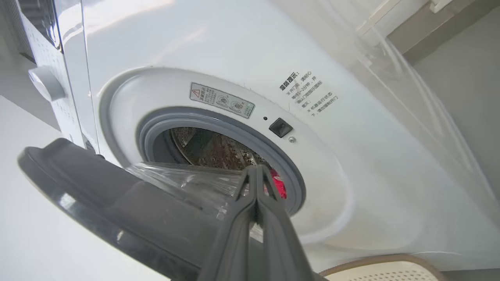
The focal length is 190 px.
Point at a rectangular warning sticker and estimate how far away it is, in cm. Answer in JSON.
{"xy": [222, 100], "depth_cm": 23.5}
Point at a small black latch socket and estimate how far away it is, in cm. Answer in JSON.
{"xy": [281, 127], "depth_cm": 23.7}
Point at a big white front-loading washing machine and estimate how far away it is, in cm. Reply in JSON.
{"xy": [234, 47], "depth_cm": 16.5}
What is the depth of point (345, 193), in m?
0.282
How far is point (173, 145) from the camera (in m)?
0.460
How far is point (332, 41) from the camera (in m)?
0.160
